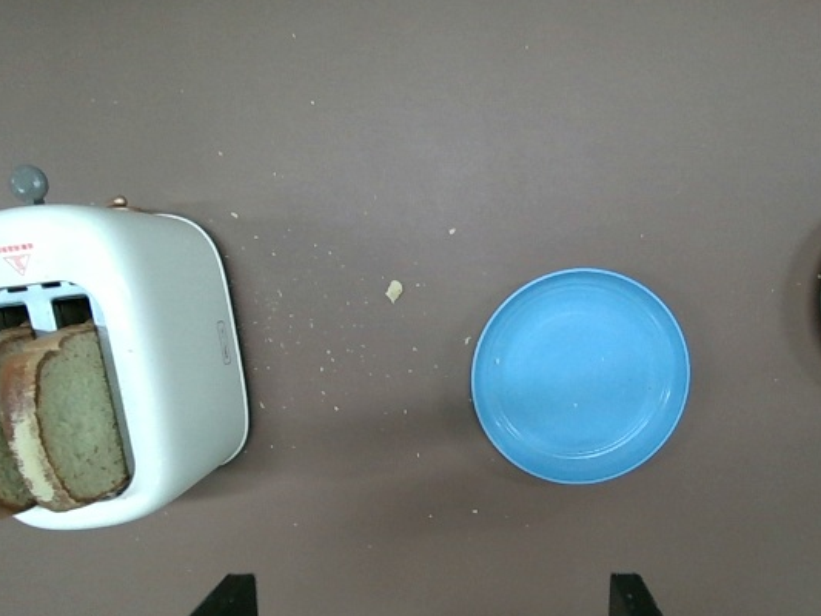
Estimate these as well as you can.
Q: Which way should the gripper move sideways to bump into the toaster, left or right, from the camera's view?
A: left
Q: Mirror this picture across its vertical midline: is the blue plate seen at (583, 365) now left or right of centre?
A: left
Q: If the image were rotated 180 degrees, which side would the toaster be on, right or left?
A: right
